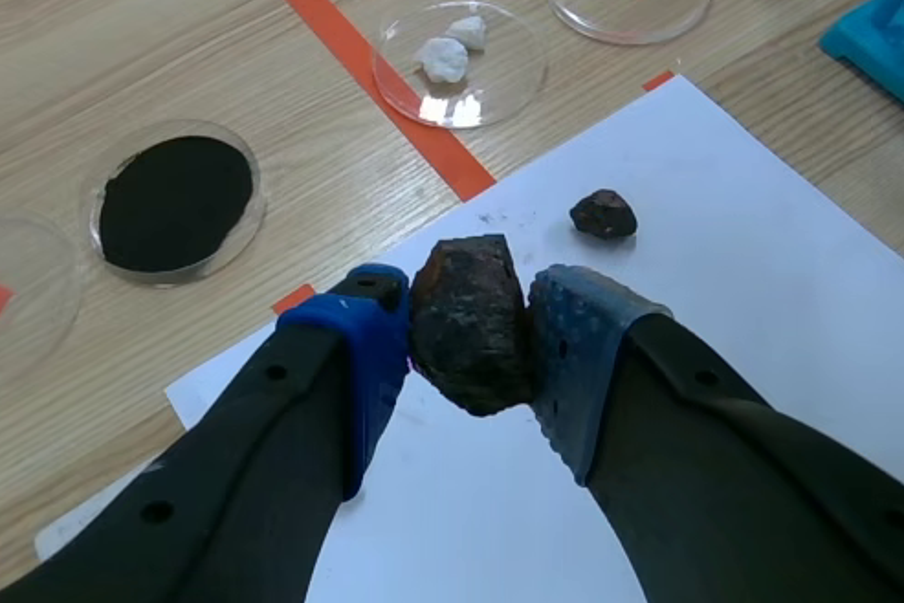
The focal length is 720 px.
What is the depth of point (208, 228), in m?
0.342
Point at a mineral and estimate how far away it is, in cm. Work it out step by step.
Position in the image: (472, 312)
Endpoints: (408, 330), (527, 322)
Apparent span = sqrt((527 - 408)^2 + (330 - 322)^2) = 119 px
Physical span: about 2.3 cm
Depth = focal length * physical span / apparent span = 720 * 2.3 / 119 = 13.9 cm
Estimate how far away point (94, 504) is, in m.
0.277
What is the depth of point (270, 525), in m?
0.091
